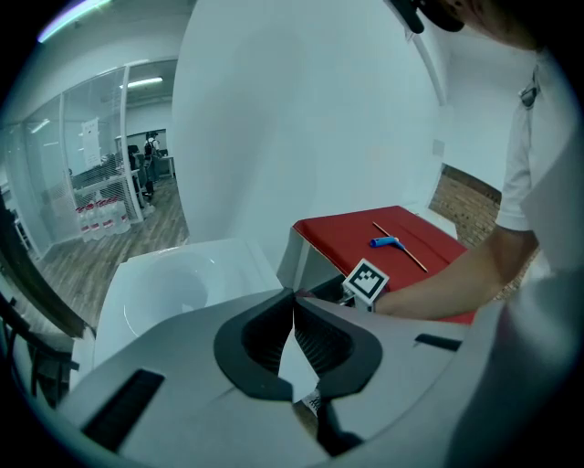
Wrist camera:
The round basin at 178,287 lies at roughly 15 centimetres from the camera.
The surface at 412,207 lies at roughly 130 centimetres from the camera.
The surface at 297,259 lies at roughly 70 centimetres from the camera.
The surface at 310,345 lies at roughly 8 centimetres from the camera.
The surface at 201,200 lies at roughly 34 centimetres from the camera.
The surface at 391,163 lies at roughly 73 centimetres from the camera.
